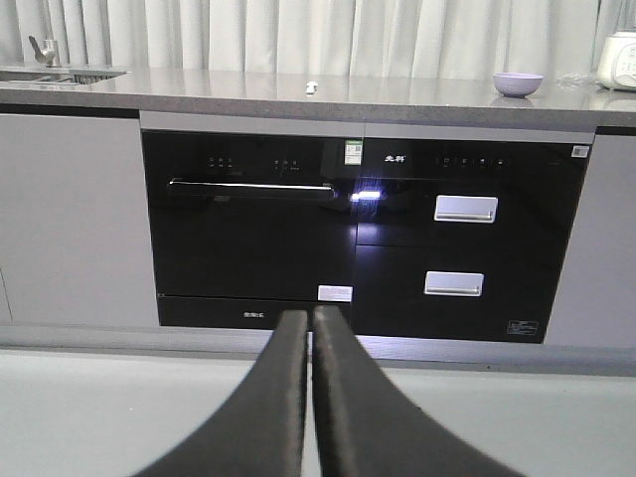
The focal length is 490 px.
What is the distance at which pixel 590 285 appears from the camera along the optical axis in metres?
1.427

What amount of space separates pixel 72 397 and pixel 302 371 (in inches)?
59.54

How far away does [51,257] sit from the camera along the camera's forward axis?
1442mm

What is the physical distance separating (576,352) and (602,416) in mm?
204

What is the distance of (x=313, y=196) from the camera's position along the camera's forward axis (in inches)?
51.72

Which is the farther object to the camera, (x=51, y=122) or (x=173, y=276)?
(x=173, y=276)

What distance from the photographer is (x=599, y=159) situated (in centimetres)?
128.2

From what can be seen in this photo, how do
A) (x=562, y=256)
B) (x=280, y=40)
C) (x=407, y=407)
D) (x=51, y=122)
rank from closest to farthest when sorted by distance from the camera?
(x=407, y=407), (x=51, y=122), (x=562, y=256), (x=280, y=40)

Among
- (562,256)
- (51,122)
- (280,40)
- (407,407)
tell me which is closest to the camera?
(407,407)

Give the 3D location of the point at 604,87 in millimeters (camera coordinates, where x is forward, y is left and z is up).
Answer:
(1642, -983, 429)

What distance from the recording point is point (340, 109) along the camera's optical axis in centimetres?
124.5

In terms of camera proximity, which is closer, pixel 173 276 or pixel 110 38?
pixel 173 276

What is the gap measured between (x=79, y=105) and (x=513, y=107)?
1091 millimetres

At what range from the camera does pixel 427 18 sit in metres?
1.730

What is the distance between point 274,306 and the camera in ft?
4.888

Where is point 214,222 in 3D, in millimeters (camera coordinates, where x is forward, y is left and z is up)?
(1383, 254, -11)

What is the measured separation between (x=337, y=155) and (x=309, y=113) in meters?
0.133

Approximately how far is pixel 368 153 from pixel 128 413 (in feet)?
3.058

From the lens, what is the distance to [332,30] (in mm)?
1759

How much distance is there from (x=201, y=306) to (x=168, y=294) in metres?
0.103

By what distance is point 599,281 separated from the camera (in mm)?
1421

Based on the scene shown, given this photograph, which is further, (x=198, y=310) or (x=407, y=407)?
(x=198, y=310)

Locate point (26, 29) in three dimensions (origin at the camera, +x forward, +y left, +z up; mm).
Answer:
(1803, 1003, 682)
